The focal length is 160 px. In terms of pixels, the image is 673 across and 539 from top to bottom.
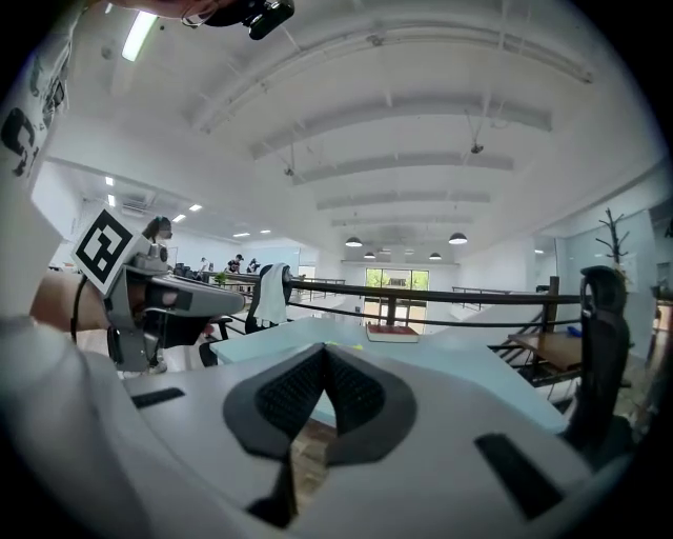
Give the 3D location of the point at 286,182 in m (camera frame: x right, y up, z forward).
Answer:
(-1.243, 2.310, 3.874)

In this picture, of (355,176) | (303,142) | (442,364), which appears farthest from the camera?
(355,176)

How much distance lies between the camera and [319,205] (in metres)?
5.116

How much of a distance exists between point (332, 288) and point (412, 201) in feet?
14.827

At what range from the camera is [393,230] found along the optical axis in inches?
237.47

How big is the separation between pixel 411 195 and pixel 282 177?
146.61 inches

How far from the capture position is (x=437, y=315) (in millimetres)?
5698

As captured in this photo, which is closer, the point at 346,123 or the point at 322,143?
the point at 346,123

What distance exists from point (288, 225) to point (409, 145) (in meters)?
3.486

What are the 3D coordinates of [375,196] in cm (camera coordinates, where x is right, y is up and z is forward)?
(133.3, 225.9, 461.4)

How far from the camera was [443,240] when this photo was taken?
227.56 inches

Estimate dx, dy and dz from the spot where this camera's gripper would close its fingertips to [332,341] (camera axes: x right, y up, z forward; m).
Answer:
(0.006, -0.322, 0.673)

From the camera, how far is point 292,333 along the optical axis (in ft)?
2.767

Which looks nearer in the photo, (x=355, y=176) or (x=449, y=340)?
(x=449, y=340)

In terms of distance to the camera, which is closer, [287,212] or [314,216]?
[287,212]

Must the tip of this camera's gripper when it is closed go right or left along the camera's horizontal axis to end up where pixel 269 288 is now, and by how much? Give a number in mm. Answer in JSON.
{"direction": "left", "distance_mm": 510}

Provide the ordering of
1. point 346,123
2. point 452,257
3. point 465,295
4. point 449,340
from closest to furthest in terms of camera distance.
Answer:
1. point 449,340
2. point 465,295
3. point 346,123
4. point 452,257

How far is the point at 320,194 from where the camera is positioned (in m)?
4.674

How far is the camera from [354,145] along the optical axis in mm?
2826

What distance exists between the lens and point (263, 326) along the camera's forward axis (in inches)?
47.69

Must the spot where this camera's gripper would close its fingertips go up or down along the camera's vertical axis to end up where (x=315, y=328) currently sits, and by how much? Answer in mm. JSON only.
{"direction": "down", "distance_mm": 320}

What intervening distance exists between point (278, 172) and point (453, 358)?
4429 mm

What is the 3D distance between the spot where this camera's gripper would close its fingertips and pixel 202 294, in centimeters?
13.4

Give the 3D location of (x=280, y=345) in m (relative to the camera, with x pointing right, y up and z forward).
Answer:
(-0.241, -0.351, 0.667)

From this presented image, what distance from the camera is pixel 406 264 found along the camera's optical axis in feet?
19.749

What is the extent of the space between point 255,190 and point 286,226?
1.261 m

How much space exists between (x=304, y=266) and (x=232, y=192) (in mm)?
3519
